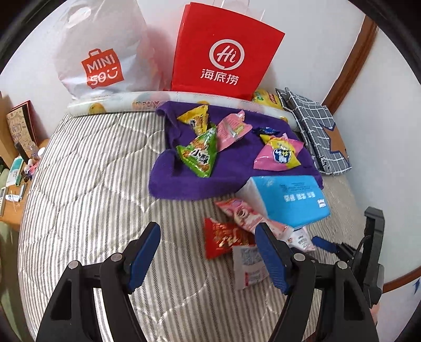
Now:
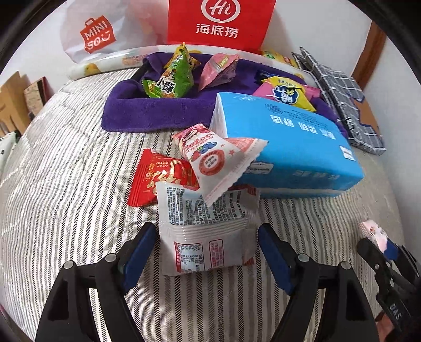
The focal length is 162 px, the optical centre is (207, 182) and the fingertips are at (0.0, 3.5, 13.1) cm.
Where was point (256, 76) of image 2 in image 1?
[255, 130]
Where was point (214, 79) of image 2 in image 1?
[231, 143]
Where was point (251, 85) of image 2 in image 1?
[251, 137]
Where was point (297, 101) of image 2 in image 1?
[290, 161]
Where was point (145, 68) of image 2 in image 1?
[166, 123]
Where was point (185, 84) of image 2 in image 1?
[215, 154]
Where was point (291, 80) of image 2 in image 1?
[286, 143]
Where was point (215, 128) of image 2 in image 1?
[250, 202]
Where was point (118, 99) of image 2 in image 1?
[171, 177]
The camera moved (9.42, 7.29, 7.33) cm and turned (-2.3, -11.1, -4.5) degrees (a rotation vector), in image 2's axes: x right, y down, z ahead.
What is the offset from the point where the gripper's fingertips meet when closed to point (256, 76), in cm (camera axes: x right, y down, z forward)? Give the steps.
Match in image 1: (255, 130)
Lens distortion: too large to triangulate
Depth ≈ 24.1 cm
Right of the camera ≈ 8.9 cm
Down from the camera ≈ -19.5 cm
From the fingertips = (right, down, depth) - fingertips = (8.9, -19.5, 24.1) - (0.0, 3.5, 13.1) = (8.9, -23.0, 11.0) cm
If I closed now, would that point be between the fingertips? no
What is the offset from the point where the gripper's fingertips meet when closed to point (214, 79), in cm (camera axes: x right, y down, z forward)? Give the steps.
Match in image 1: (231, 143)
Lens distortion: too large to triangulate
Depth ≈ 20.2 cm
Right of the camera ≈ 1.0 cm
Down from the camera ≈ -15.2 cm
From the fingertips = (right, down, depth) - fingertips = (1.0, -15.2, 20.2) - (0.0, 3.5, 13.1) = (1.0, -18.7, 7.1) cm
If I closed now, would that point be between the fingertips? no
